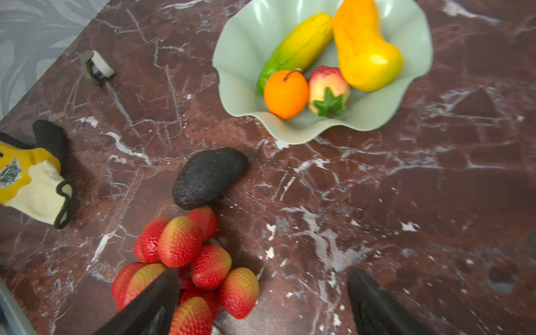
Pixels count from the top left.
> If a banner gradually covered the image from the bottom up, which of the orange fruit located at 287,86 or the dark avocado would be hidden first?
The dark avocado
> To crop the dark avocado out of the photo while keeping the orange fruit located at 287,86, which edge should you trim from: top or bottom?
Bottom
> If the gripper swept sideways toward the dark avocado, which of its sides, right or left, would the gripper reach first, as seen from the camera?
Right
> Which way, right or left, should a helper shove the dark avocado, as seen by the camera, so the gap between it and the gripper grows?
Left
